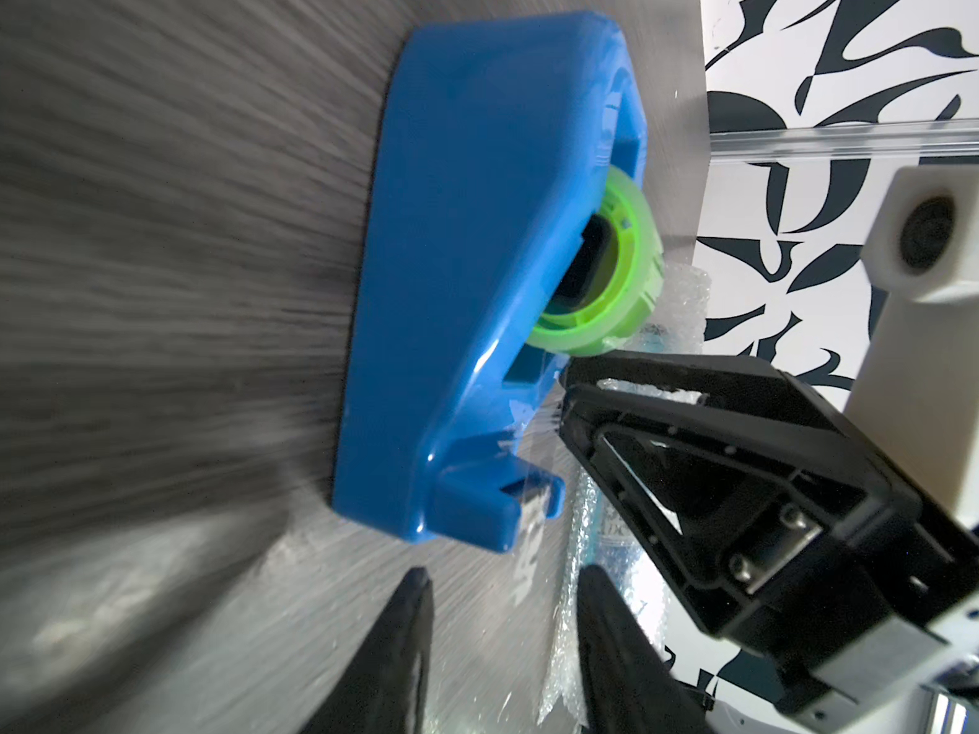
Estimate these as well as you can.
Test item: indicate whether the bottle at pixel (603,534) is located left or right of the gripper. Right for the bottle at pixel (603,534).
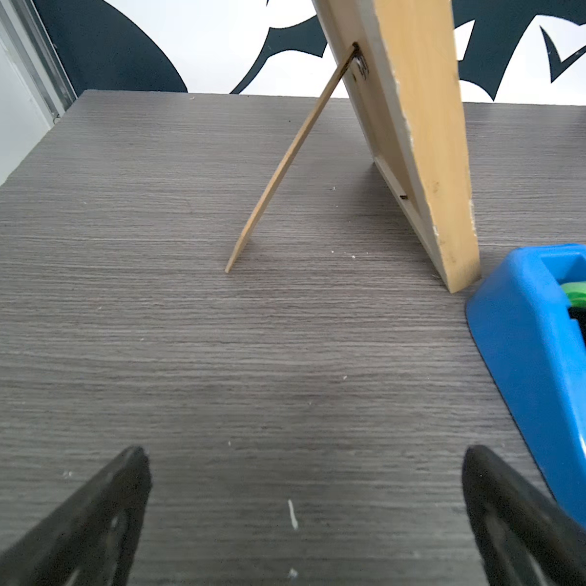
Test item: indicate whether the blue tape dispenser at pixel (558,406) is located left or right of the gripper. Right for the blue tape dispenser at pixel (558,406).
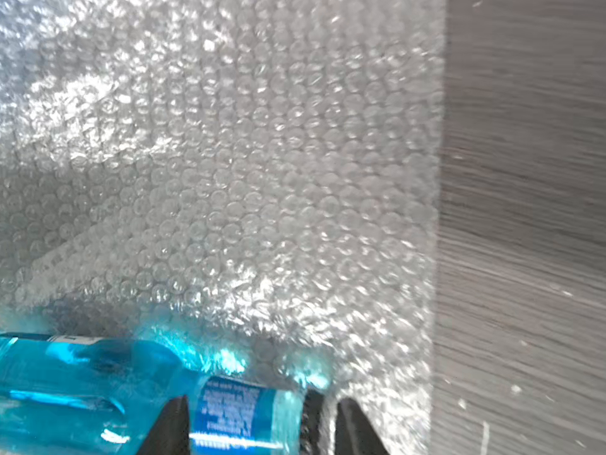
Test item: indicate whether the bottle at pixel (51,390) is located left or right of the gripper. Left for the bottle at pixel (51,390).
